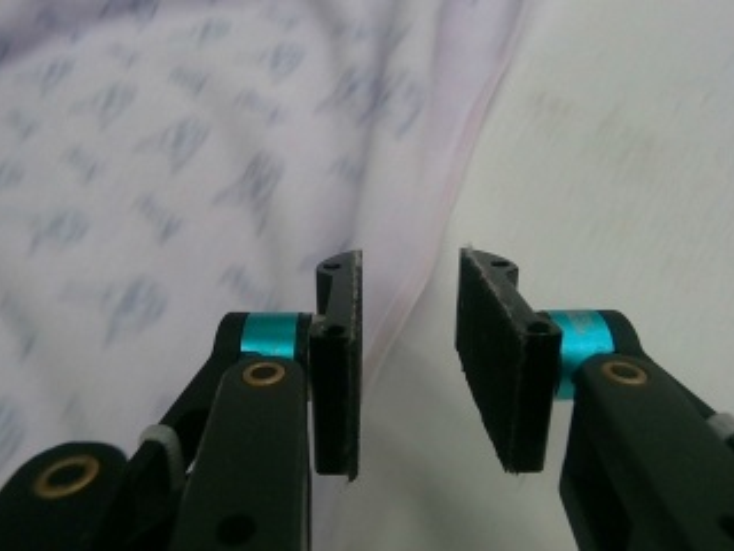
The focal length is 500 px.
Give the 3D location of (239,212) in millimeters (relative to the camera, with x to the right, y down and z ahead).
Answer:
(-45, -22, 175)

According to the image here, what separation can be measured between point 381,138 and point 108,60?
0.161 meters

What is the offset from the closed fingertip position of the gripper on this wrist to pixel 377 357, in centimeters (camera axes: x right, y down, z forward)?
(-0.4, 1.6, 2.4)

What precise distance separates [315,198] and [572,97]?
0.101 metres

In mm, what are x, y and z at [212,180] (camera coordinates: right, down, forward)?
(-58, -36, 187)

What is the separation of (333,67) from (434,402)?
6.06 inches

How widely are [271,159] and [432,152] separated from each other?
0.197 feet

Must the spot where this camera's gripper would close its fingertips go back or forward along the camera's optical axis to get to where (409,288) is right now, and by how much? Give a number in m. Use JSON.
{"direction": "forward", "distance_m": 0.035}

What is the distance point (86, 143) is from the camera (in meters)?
0.212

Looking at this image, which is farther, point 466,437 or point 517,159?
point 517,159

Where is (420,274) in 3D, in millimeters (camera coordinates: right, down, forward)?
(16, 0, 150)

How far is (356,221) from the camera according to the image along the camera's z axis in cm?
16.5

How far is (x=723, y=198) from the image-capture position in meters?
0.149

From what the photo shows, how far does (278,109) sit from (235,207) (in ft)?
0.175

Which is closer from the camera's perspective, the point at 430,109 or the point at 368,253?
the point at 368,253

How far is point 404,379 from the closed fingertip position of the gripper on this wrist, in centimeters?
2.9

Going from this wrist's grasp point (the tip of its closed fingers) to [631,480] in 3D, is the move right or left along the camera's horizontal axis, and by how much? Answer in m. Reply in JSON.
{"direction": "right", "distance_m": 0.022}

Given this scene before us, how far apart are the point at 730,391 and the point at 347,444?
0.322ft

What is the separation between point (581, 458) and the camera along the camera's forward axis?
70 millimetres

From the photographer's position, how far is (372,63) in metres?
0.213

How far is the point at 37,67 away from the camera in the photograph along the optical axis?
25.7cm

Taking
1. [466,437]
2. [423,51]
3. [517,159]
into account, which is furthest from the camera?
[423,51]

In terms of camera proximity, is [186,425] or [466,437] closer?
[186,425]

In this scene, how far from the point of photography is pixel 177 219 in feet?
0.584

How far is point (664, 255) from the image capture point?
14.1cm

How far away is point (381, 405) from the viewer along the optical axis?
0.129m

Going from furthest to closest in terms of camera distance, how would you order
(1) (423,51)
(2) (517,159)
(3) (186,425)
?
(1) (423,51)
(2) (517,159)
(3) (186,425)
